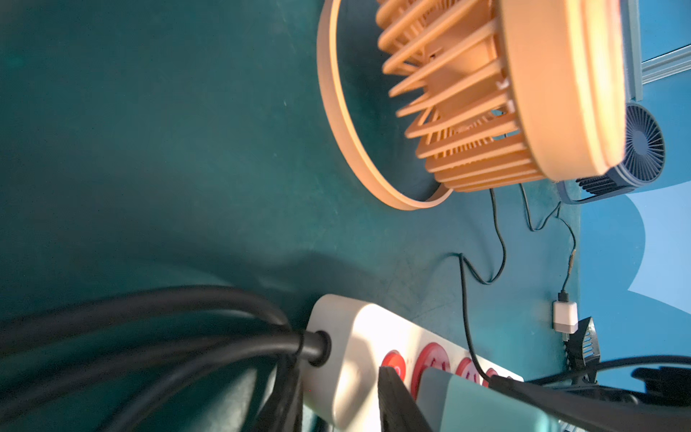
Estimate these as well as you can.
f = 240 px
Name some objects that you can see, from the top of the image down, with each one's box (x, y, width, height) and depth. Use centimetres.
orange fan: [317, 0, 308, 210], 7.3 cm
white USB charger: [553, 291, 25, 50], 38.4 cm
white power strip: [303, 294, 220, 138], 8.4 cm
thin black cable: [99, 332, 227, 100], 8.7 cm

